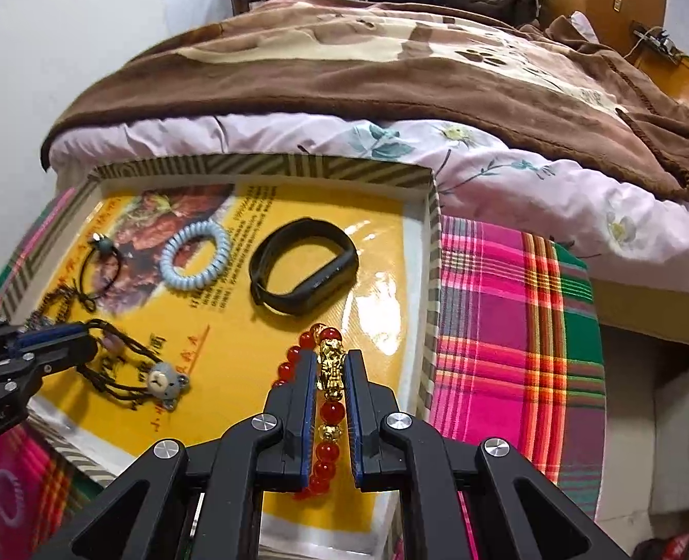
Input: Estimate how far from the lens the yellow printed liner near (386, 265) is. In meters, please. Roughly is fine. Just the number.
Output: 0.20
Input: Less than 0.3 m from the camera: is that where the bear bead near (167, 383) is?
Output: yep
